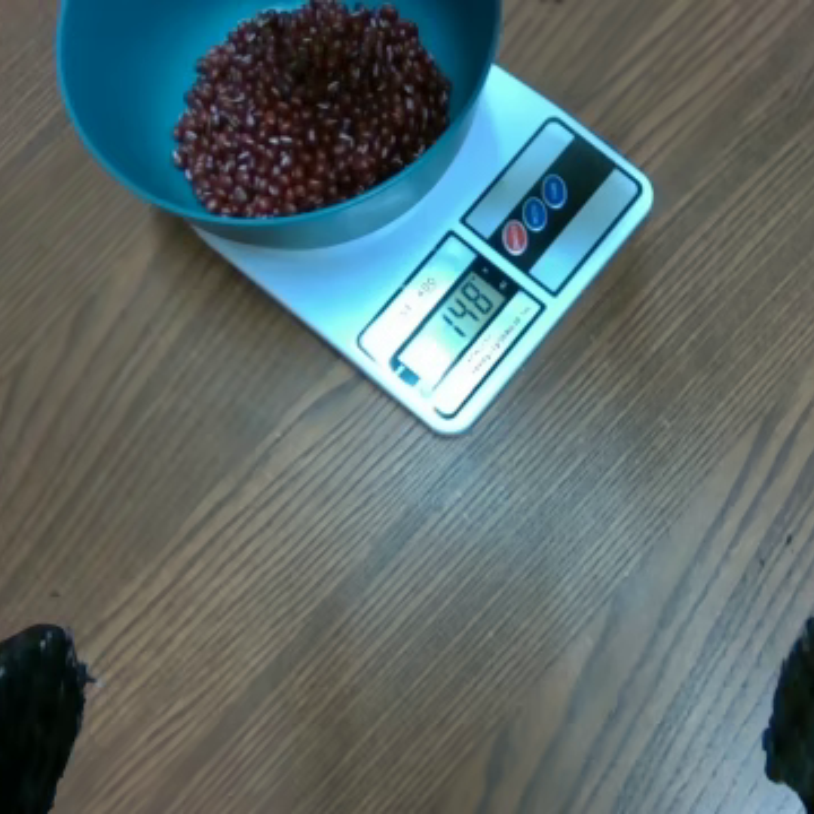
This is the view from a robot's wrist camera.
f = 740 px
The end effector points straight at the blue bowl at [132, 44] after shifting 127 millimetres to the left and 75 millimetres up.
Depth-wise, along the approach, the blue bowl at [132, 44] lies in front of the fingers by 266 millimetres.
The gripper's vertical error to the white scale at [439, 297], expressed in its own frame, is 27 millimetres down.
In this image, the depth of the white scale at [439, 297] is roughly 327 millimetres.
